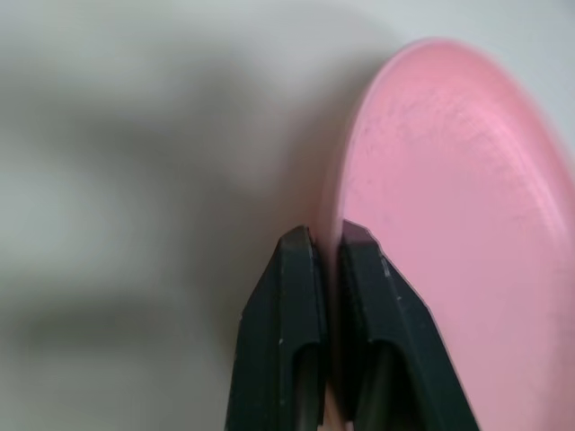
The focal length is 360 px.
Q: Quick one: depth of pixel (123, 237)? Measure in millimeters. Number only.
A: 97
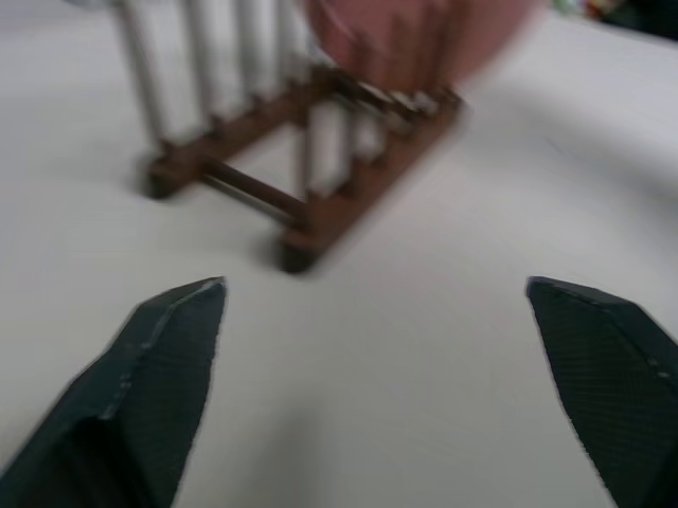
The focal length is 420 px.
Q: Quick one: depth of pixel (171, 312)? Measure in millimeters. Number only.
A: 73
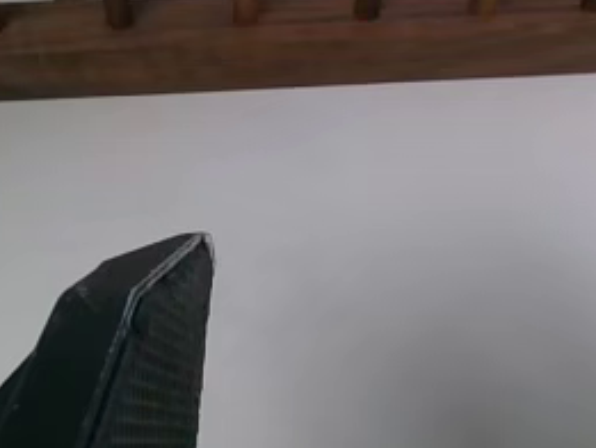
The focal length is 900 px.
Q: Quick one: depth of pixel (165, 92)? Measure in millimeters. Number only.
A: 254
